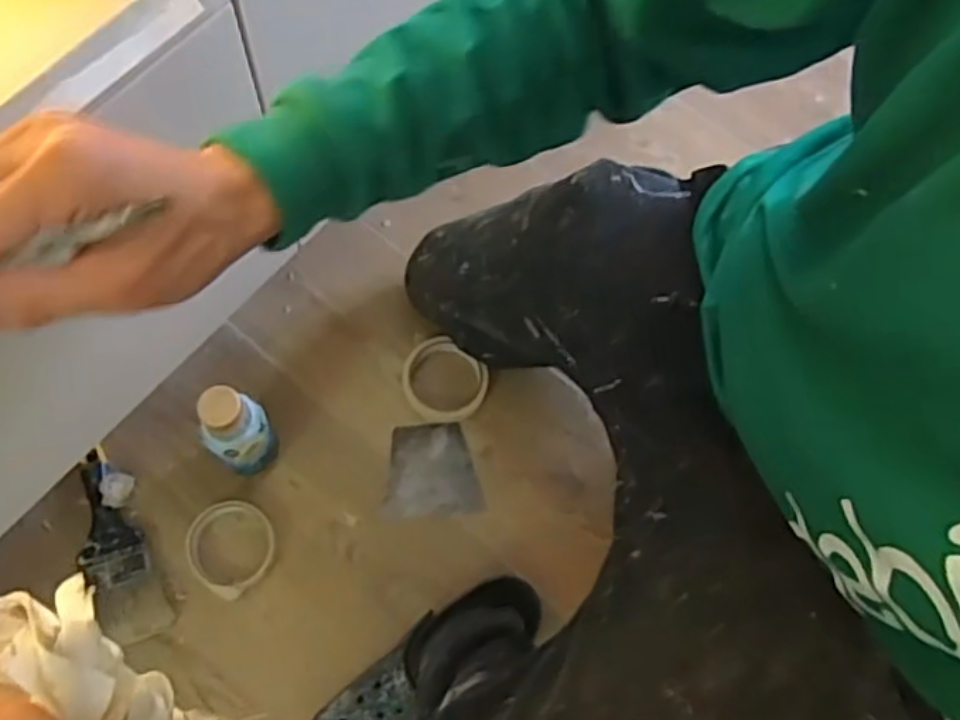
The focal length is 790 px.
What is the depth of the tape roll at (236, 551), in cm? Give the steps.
Edges: (230, 499), (230, 601)
True size ≈ 10.4 cm
Size in pixels = 601 − 499 = 102 px
Distance = focal length × true size ÷ size in pixels = 790 × 10.4 ÷ 102 = 80.5 cm
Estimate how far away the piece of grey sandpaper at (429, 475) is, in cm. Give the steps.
Edges: (385, 501), (485, 501)
True size ≈ 10.9 cm
Size in pixels = 485 − 385 = 100 px
Distance = focal length × true size ÷ size in pixels = 790 × 10.9 ÷ 100 = 86.1 cm
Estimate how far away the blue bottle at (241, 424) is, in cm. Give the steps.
Edges: (236, 390), (236, 473)
True size ≈ 8.2 cm
Size in pixels = 473 − 390 = 83 px
Distance = focal length × true size ÷ size in pixels = 790 × 8.2 ÷ 83 = 78.0 cm
